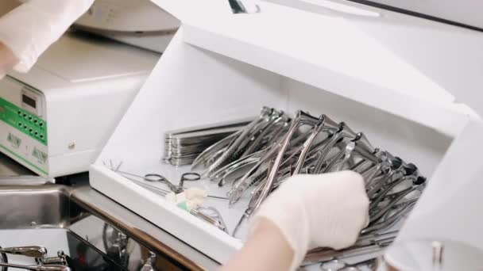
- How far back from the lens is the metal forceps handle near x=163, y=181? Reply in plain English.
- Estimated at 1.28 meters.
